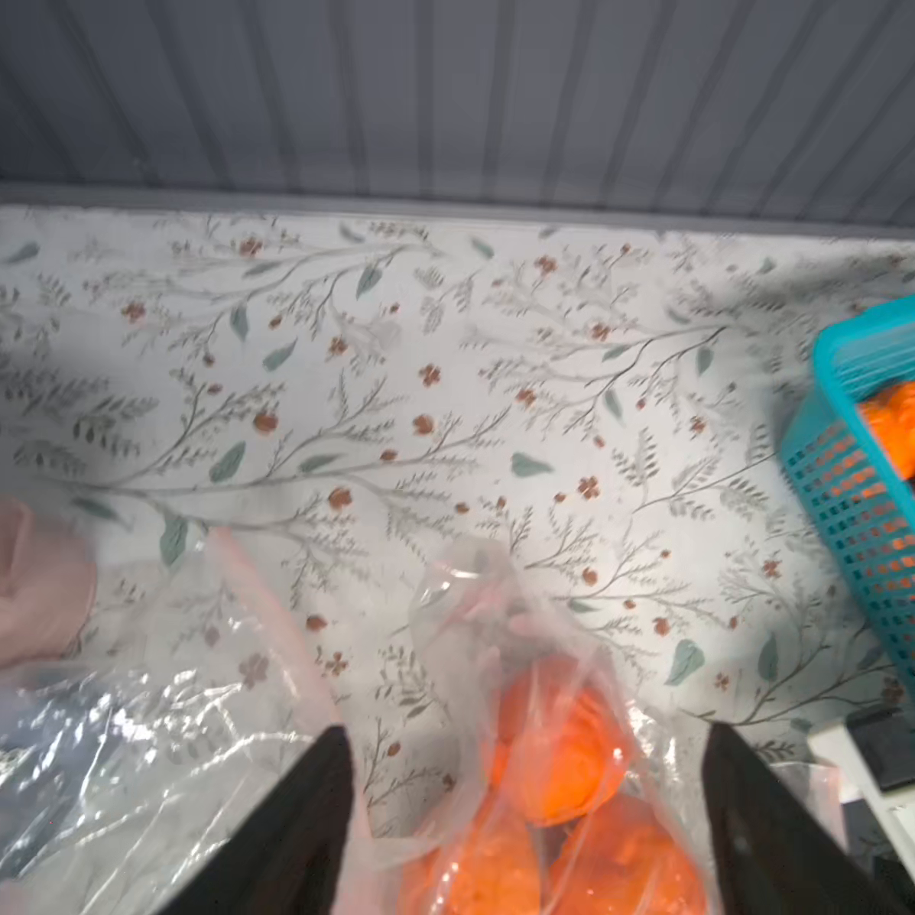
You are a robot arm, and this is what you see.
Prompt: Pick whichever of the teal basket at pixel (904,602) and the orange at pixel (557,756) is closer to the fingertips.
Response: orange

